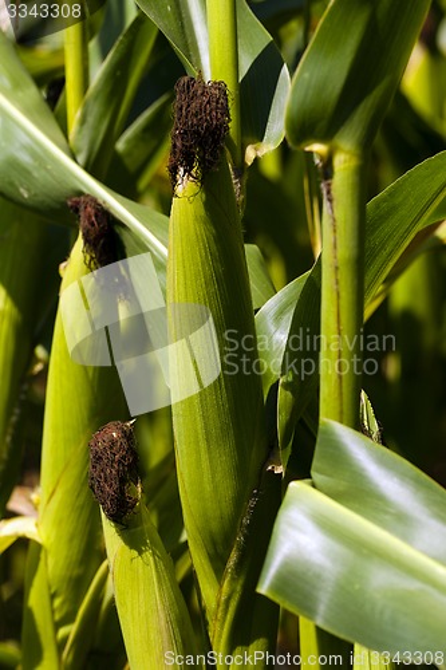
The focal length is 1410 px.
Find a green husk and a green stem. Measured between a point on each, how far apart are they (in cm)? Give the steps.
Green husk: pixel (236, 386), depth: about 77.4 cm
Green stem: pixel (342, 291), depth: about 70.2 cm
Offset in the image plane: about 7.2 cm
Depth offset = 77.4 - 70.2 = 7.2 cm
Straight-line distance = sqrt(offset in the image plane^2 + depth offset^2) = sqrt(7.2^2 + 7.2^2) = 10.2 cm
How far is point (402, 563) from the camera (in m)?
0.693
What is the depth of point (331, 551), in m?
0.702
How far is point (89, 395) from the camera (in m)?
0.978
